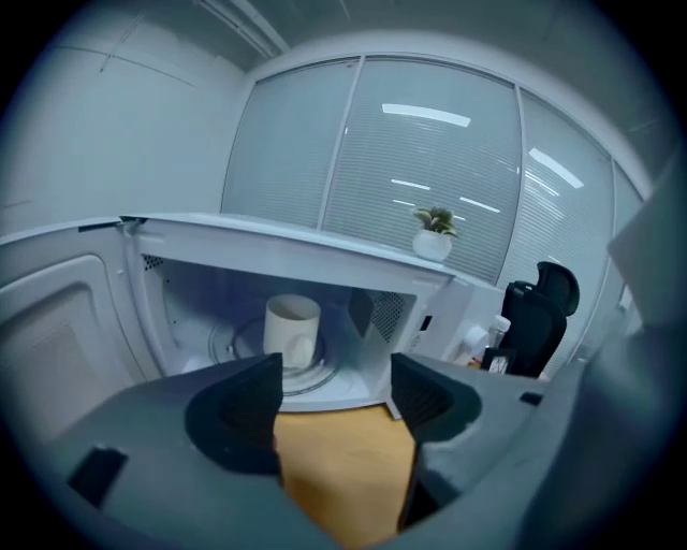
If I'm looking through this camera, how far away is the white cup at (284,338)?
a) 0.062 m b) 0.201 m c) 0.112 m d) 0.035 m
b)
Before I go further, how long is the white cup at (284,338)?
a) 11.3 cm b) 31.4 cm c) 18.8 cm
a)
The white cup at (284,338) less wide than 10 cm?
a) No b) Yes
b)
